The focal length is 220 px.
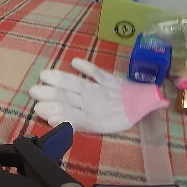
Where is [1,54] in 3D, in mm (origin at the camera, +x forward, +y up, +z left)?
(332, 58, 151)

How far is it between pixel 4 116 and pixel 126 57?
0.215 meters

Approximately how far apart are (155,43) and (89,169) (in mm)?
194

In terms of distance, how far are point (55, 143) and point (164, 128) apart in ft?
0.597

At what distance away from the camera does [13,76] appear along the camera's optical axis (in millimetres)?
302

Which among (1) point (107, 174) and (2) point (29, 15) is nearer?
(1) point (107, 174)

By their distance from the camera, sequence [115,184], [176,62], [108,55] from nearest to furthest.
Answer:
[115,184] → [176,62] → [108,55]

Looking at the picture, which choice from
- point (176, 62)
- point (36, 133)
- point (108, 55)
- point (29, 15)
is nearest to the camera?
point (36, 133)

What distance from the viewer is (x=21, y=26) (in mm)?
394

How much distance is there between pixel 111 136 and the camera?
251 millimetres

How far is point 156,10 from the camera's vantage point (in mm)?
318

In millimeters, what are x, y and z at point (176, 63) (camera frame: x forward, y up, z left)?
(293, 42, -116)

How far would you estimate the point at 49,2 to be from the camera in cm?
48.1

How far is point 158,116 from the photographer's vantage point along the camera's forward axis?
0.907 ft

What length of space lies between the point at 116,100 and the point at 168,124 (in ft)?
0.245

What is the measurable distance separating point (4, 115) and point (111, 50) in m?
0.209

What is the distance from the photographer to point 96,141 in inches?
9.58

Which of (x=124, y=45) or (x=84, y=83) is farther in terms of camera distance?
(x=124, y=45)

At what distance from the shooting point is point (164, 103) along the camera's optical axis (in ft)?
0.833

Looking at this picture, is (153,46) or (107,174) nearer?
(107,174)

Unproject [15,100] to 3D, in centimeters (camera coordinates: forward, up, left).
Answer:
(27.3, -1.0, 10.1)

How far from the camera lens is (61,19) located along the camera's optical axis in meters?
0.426

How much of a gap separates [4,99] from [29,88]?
0.039 m
